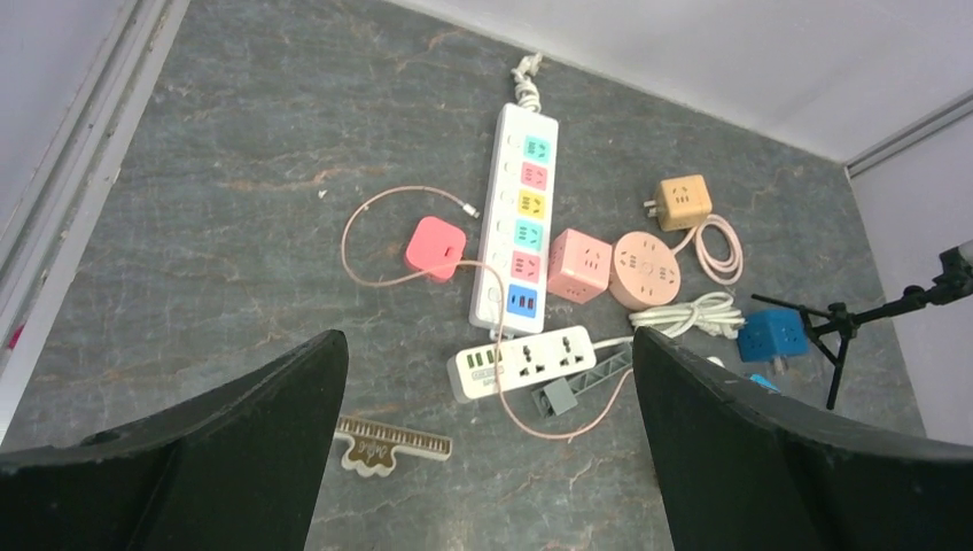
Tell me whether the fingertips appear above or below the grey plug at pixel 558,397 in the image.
above
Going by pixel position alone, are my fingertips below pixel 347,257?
yes
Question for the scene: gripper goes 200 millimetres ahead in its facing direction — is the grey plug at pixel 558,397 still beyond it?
no
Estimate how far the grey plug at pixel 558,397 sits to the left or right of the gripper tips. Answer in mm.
69 millimetres right
